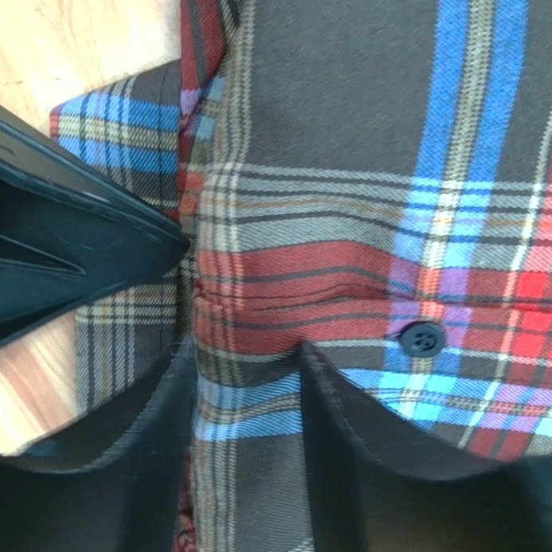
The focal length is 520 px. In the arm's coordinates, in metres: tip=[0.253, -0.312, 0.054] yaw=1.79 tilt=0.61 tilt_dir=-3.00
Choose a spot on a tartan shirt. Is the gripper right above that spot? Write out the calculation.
Tartan shirt: at (452, 162)
Spot straight below the gripper: (246, 355)
Offset right in the picture ≈ 0.054 m
Offset up in the picture ≈ 0.055 m
Picture right, in the arm's axes = (cos(yaw), sin(yaw)) = (cos(1.79), sin(1.79)) = (-0.217, 0.976)
Picture up, in the arm's axes = (-sin(yaw), cos(yaw)) = (-0.976, -0.217)
Move = offset right · picture right + offset up · picture up = 0.054 · (-0.217, 0.976) + 0.055 · (-0.976, -0.217) = (-0.065, 0.041) m
Goal = tip + move = (0.253, -0.312) + (-0.065, 0.041) = (0.188, -0.271) m
Distance to move = √((-0.065)² + 0.041²) = 0.077 m
Lined up (within 0.02 m)? 0.077 ≥ 0.02, so no
